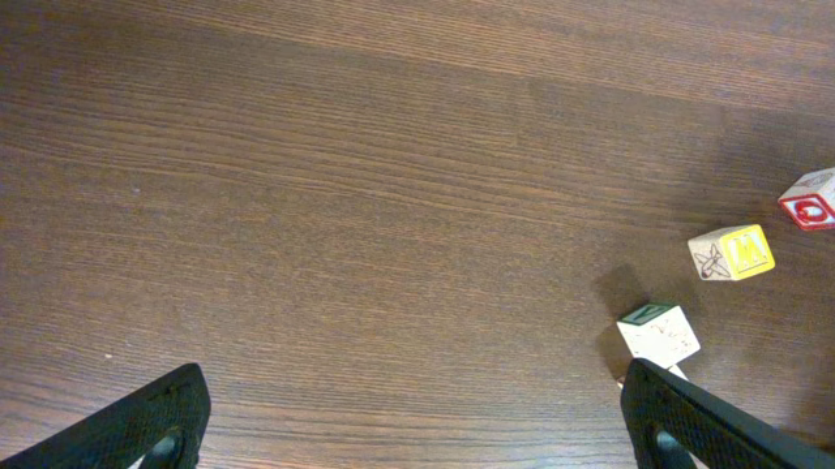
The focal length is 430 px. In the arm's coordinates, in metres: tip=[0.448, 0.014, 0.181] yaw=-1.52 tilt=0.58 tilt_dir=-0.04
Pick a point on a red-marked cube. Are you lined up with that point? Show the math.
Red-marked cube: at (806, 201)
Spot straight below the gripper: (401, 320)
Error right in the image ≈ 0.279 m
Error up in the image ≈ 0.083 m
Image right, in the arm's axes = (cos(yaw), sin(yaw)) = (cos(-1.52), sin(-1.52)) = (0.051, -0.999)
Image up, in the arm's axes = (-sin(yaw), cos(yaw)) = (0.999, 0.051)
Move = error right × image right + error up × image up = 0.279 × (0.051, -0.999) + 0.083 × (0.999, 0.051) = (0.097, -0.274) m
New position = tip + move = (0.448, 0.014) + (0.097, -0.274) = (0.545, -0.260) m
Length of the move = √(0.097² + (-0.274)²) = 0.291 m
Lined up (within 0.02 m)? 0.291 ≥ 0.02, so no
